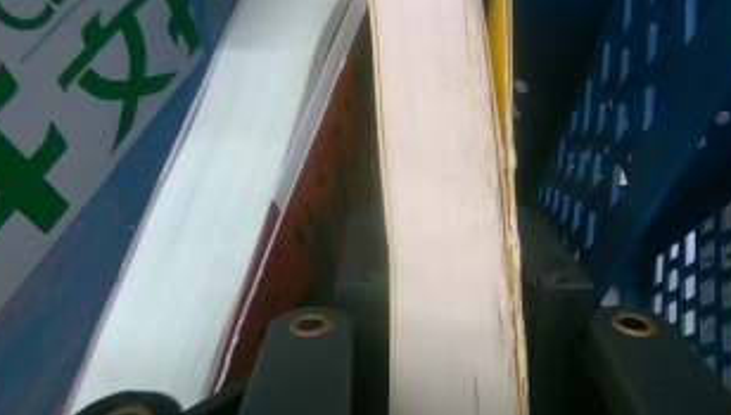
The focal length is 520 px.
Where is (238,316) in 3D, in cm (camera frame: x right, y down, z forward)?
(-1.7, 1.5, 7.2)

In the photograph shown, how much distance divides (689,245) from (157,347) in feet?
0.872

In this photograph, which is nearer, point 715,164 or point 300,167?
point 300,167

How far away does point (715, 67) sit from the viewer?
0.248 ft

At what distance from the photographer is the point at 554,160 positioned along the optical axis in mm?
214

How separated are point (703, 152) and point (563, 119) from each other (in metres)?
0.074

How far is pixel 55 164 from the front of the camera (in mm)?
133

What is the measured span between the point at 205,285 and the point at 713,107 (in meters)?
0.078

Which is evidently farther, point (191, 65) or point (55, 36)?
point (191, 65)

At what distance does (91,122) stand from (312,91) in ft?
0.266

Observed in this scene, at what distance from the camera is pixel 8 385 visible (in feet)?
0.470

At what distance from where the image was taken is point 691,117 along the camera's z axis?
81 mm

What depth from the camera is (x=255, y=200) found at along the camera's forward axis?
78 mm

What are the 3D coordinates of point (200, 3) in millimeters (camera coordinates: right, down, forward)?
(-27, -34, 86)

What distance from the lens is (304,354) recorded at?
0.063m

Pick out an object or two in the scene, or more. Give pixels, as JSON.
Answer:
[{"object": "yellow-covered book", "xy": [442, 216]}]

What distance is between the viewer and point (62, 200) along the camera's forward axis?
0.454ft

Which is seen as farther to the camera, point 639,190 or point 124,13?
point 124,13
